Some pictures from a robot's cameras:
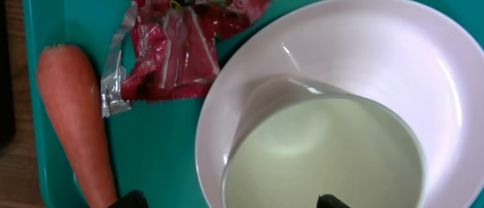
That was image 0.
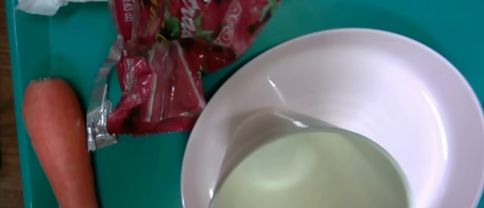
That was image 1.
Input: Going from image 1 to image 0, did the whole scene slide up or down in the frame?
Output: up
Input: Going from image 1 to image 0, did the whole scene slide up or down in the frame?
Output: up
